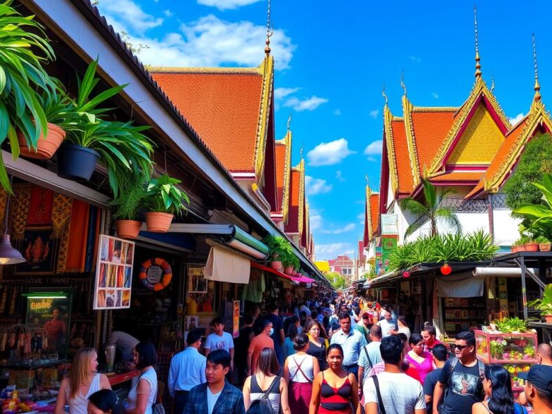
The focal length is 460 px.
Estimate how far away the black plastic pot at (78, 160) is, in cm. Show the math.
Opposite edges: (57, 157), (96, 167)
Real size ≈ 26.8 cm
Size in the image = √((96 − 57)² + (167 − 157)²) = 40 px
Distance = focal length × real size / size in the image = 460 × 26.8 / 40 = 308.2 cm
